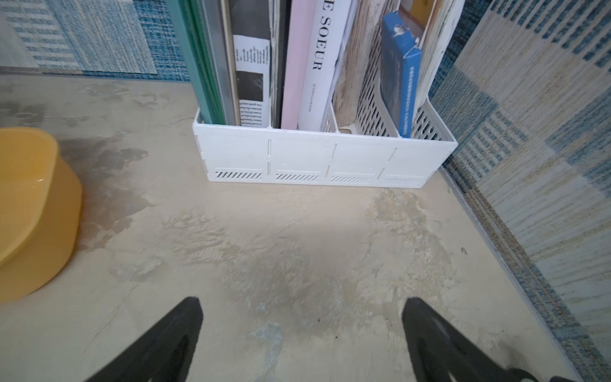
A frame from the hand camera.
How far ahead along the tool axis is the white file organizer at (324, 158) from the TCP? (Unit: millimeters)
208 millimetres more.
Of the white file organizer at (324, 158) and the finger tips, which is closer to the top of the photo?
The white file organizer at (324, 158) is closer to the top edge than the finger tips.
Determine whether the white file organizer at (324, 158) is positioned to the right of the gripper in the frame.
Yes.
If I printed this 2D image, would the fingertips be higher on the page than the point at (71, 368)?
Yes.
